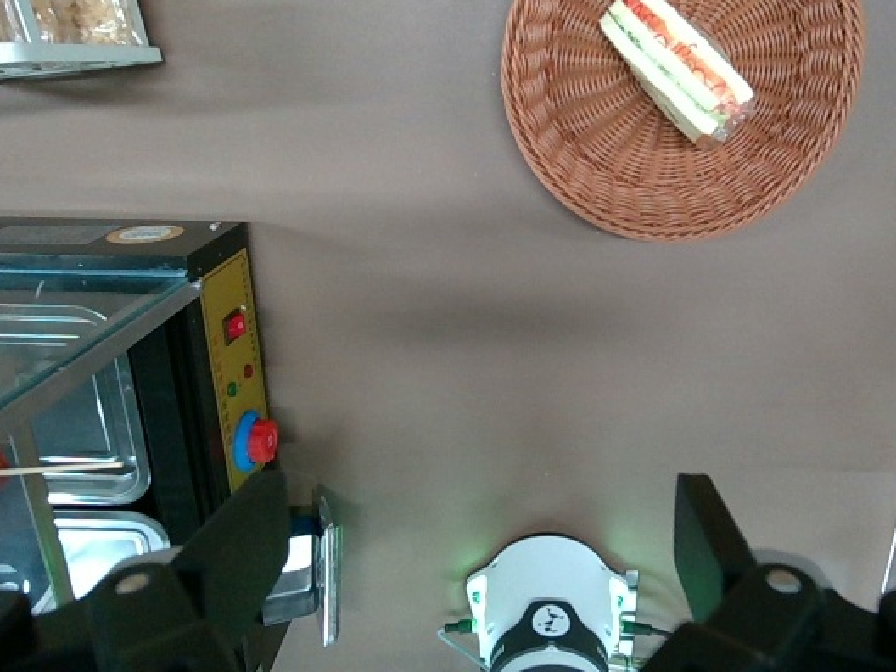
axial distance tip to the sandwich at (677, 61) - 37 centimeters
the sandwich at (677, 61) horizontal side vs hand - Right
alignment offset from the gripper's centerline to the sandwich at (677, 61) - 12 centimeters right / 15 centimeters up
